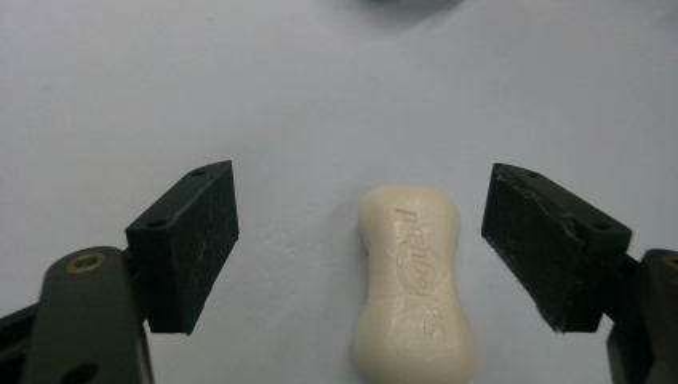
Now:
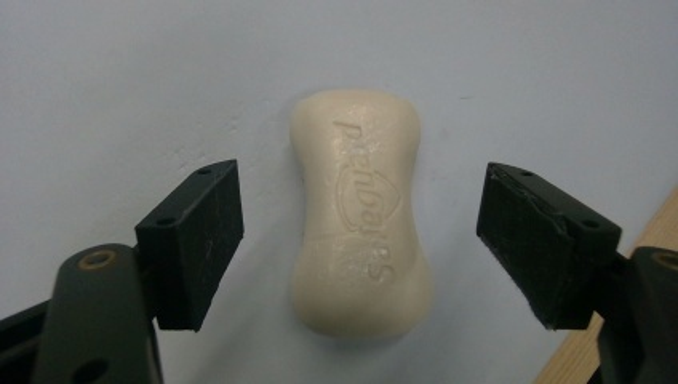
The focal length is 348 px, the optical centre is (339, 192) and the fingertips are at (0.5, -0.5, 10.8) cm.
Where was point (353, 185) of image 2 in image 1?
[411, 257]
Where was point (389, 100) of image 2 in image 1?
[436, 194]
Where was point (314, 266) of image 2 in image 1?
[377, 320]
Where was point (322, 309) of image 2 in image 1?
[383, 357]
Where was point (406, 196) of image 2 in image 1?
[452, 270]
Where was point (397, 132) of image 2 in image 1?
[444, 218]
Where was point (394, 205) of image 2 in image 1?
[443, 276]
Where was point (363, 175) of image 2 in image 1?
[418, 250]
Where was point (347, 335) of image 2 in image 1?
[404, 382]
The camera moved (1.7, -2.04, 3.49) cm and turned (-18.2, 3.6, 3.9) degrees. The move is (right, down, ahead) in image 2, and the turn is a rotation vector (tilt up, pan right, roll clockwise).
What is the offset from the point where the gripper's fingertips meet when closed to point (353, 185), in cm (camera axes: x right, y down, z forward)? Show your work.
Same point in image 1: (411, 257)
Lens distortion: small
Without the rotation = (411, 257) rotated by (18.2, -3.6, -3.9) degrees = (388, 141)
Shift in y = 141 - 185 = -44 px
Pixels from centre = 141 - 192 = -51 px
Depth = (focal length * move down - pixels from centre * move ahead) / shift = (348 * (-2.04) - (-51) * 3.49) / (-44) = (-709.92 - (-177.99)) / (-44) = -531.93 / (-44) = 12.1 cm
Right of the camera = (x - centre x) * depth / focal length = (353 - 339) * 12.1 / 348 = 0.5 cm
Down from the camera = (y - centre y) * depth / focal length = (185 - 192) * 12.1 / 348 = -0.2 cm
Offset = (right, down, depth) - fingertips = (0.5, -0.2, 12.1) - (0.5, -0.5, 10.8) = (0.0, 0.3, 1.3) cm
Between the fingers? maybe
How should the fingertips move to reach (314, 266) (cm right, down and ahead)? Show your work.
Same point in image 1: (377, 320)
Lens distortion: small
Without the rotation = (377, 320) rotated by (18.2, -3.6, -3.9) degrees = (358, 202)
Shift in y = 202 - 266 = -64 px
Pixels from centre = 202 - 192 = 10 px
Depth = (focal length * move down - pixels from centre * move ahead) / shift = (348 * (-2.04) - 10 * 3.49) / (-64) = (-709.92 - 34.9) / (-64) = -744.82 / (-64) = 11.6 cm
Right of the camera = (x - centre x) * depth / focal length = (314 - 339) * 11.6 / 348 = -0.8 cm
Down from the camera = (y - centre y) * depth / focal length = (266 - 192) * 11.6 / 348 = 2.5 cm
Offset = (right, down, depth) - fingertips = (-0.8, 2.5, 11.6) - (0.5, -0.5, 10.8) = (-1.3, 3.0, 0.8) cm
Between the fingers? no
